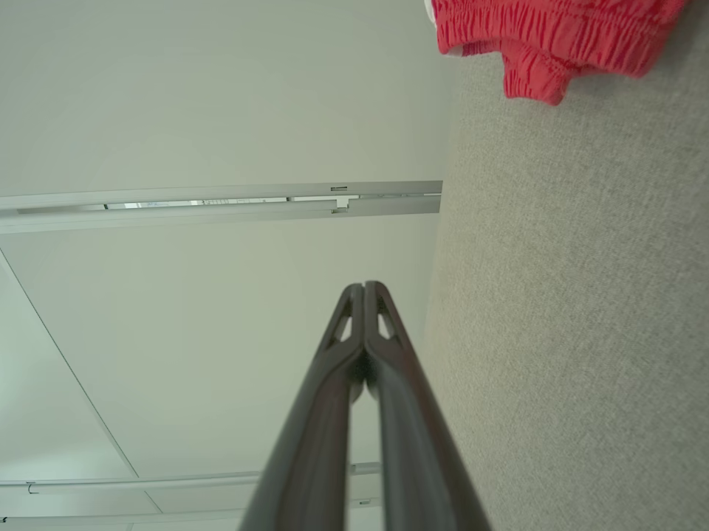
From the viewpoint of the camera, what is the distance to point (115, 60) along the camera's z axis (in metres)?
0.575

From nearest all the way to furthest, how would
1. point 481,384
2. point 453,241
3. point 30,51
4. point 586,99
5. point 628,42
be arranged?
point 628,42 < point 586,99 < point 481,384 < point 453,241 < point 30,51

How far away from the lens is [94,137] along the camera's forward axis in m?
0.632

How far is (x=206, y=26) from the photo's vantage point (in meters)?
0.566

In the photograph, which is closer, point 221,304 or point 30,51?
point 30,51

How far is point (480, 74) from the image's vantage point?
30.8 centimetres

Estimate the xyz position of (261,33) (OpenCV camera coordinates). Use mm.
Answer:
(-151, -377, 581)

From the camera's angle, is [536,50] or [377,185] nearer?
[536,50]

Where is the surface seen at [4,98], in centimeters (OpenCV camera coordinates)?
(-59.0, -28.3, 58.2)

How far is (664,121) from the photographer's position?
135 millimetres

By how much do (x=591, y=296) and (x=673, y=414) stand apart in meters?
0.059

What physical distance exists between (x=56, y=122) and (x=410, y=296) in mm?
764

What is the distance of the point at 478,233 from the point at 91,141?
2.252 ft

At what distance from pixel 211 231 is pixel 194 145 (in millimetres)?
169

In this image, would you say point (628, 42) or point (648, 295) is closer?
point (628, 42)

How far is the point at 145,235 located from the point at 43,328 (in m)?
0.377

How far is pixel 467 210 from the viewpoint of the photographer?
33.7 centimetres

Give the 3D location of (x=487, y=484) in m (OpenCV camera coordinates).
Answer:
(0.113, 0.188, 0.309)

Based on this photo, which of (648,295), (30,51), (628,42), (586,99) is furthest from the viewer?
(30,51)

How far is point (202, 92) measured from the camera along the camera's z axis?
0.615m

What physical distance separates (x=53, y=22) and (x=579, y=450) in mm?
835

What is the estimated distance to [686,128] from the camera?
4.98 inches

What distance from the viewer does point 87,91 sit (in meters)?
0.593
